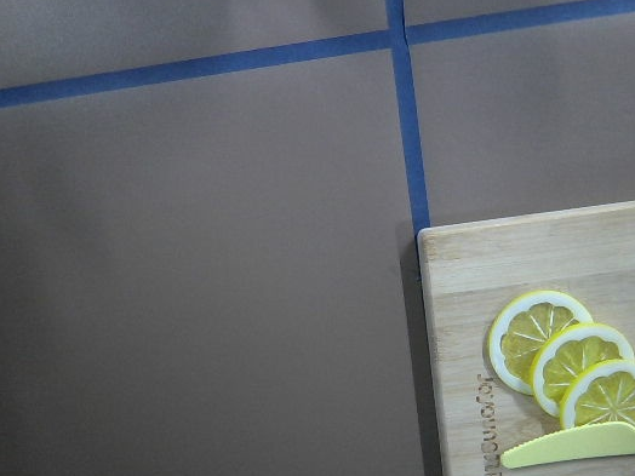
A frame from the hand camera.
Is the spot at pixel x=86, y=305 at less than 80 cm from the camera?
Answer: Yes.
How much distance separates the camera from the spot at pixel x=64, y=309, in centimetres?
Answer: 32.8
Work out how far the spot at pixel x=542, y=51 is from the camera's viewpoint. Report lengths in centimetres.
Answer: 30.9
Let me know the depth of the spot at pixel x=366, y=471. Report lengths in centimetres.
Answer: 33.1
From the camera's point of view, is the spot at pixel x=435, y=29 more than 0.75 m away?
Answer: No.
